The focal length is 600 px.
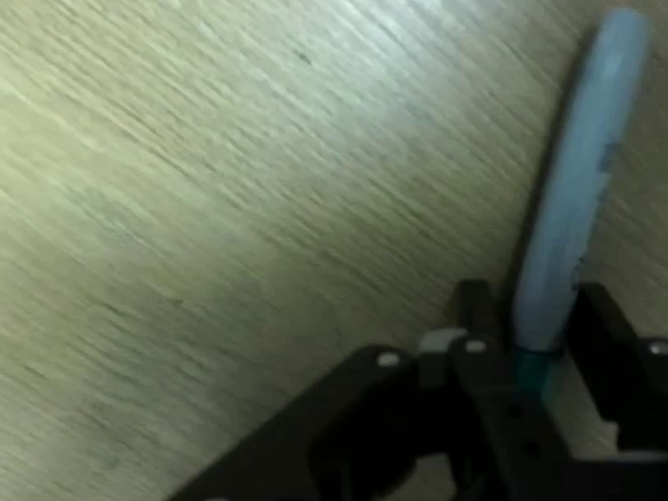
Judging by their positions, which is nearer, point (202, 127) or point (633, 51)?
point (633, 51)

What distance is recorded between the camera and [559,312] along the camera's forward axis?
15.3 centimetres

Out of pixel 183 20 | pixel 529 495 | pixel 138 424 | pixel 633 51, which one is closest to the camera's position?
pixel 529 495

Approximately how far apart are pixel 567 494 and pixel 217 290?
118 mm

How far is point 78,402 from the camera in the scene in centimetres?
18.1

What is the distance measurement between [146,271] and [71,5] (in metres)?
0.069

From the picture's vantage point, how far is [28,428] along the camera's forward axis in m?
0.182

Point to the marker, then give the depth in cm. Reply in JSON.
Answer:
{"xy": [579, 185], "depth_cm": 14.5}

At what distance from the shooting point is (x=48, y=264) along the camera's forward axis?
17.4 cm

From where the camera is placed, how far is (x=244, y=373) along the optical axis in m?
0.177

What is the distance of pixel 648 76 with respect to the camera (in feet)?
0.512

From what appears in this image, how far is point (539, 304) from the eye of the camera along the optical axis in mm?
153

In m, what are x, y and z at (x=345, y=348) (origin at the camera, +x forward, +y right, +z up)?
(0.175, 0.004, -0.028)

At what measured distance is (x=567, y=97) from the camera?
0.159 meters

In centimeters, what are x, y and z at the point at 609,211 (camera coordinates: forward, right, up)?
(16.4, 7.8, 1.1)

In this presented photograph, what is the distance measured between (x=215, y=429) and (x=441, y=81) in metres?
0.118

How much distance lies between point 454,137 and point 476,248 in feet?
0.104
